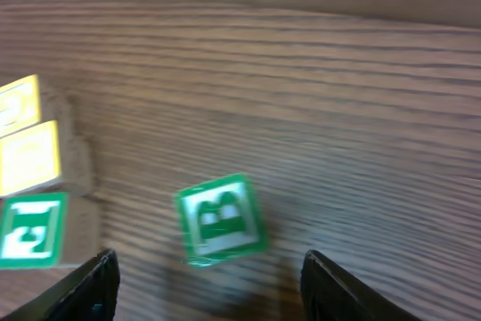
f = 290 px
Query: Suppose the image is mirrored so that its top and bottom trade places. Is the whitish block at (42, 159) then on the right or left side?
Result: left
Query: For someone standing opposite the camera and facing it, is the whitish block at (42, 159) to their right or left of the green block at (216, 204)?
Result: right
Query: If a robot that mixes up left and right were told to grab the one on the right in this view, which of the green block at (216, 204) or the cube at (47, 234) would it grab?
Result: the cube
Query: Measuring distance in pixels from the image's bottom edge, which of the whitish block at (42, 159) or the cube at (47, 234) is closer?
Result: the cube
